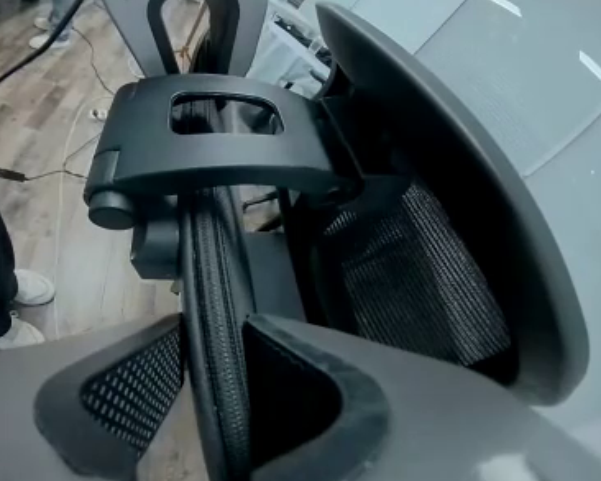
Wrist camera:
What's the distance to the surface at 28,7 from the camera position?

65.4 centimetres.

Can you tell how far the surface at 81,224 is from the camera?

73.8 centimetres.

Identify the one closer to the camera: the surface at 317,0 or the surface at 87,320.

The surface at 87,320.

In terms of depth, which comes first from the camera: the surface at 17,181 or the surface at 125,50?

The surface at 17,181.

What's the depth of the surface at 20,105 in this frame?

60.7 centimetres.

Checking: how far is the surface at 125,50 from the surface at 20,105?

103.9 centimetres.

